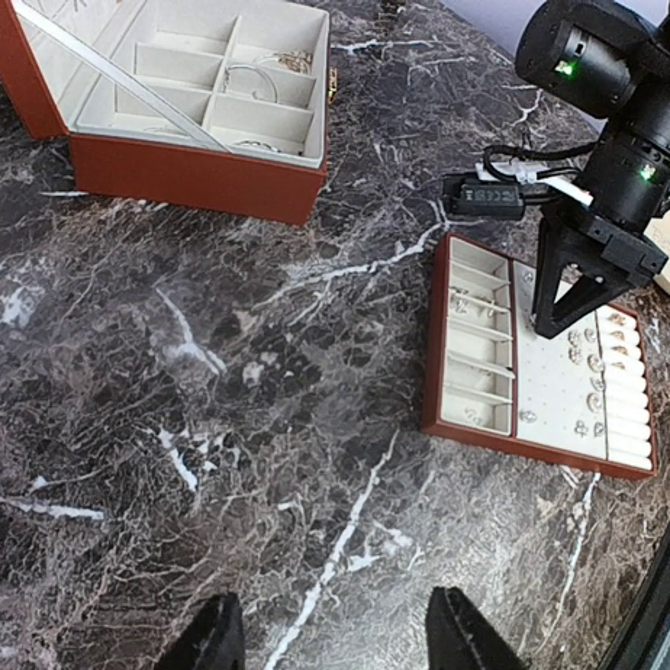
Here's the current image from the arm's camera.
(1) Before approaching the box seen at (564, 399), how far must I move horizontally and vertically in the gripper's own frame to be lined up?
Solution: right 17.1 centimeters, down 8.2 centimeters
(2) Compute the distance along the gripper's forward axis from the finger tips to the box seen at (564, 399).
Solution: 23.0 centimeters
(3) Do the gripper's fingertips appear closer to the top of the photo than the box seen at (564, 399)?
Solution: no
